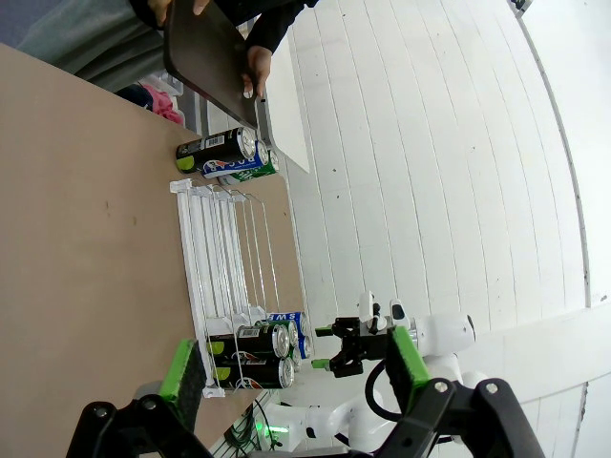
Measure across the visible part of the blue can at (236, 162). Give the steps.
Real span ≈ 13.0 cm
Opposite edges: (205, 176), (265, 150)
Span in pixels = √((265 − 205)² + (176 − 150)²) = 65 px
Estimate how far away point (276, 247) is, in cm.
102.4
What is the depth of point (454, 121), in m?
1.993
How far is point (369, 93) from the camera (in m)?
2.132
